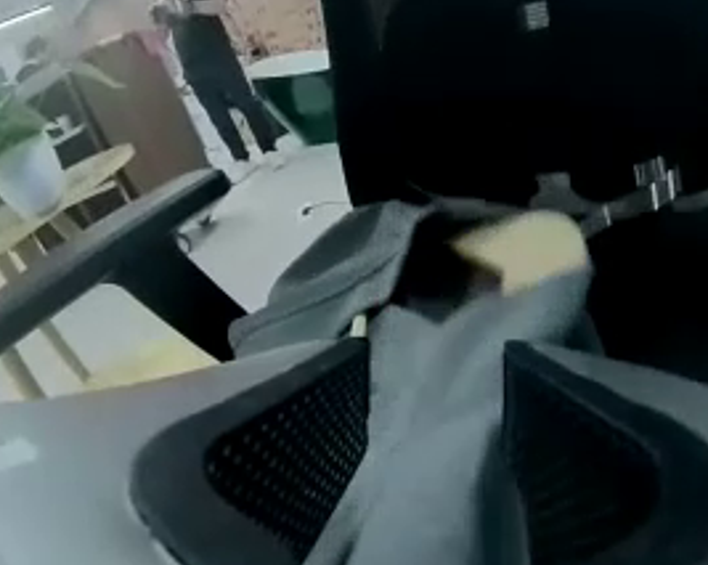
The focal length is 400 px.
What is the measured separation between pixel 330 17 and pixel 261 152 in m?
2.656

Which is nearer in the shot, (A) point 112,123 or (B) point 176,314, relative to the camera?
(B) point 176,314

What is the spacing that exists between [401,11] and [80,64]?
180.7 centimetres

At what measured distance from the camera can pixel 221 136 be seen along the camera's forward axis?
262.0 cm

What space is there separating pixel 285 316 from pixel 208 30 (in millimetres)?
2492

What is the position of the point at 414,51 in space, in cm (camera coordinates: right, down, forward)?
(5.3, -21.7, 33.3)

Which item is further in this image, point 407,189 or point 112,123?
point 112,123

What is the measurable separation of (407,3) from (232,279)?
149.8 centimetres

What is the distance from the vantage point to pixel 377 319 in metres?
0.251

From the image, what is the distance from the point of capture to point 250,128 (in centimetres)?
266.0

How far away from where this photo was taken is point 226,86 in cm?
234.5

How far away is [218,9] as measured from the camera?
2069mm

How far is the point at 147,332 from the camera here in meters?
1.731

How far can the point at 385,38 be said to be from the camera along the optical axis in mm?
347

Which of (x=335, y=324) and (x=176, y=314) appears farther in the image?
(x=176, y=314)

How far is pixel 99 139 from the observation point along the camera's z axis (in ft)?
5.497

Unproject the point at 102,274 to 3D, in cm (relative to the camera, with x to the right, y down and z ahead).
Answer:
(-19.5, 0.3, 30.3)
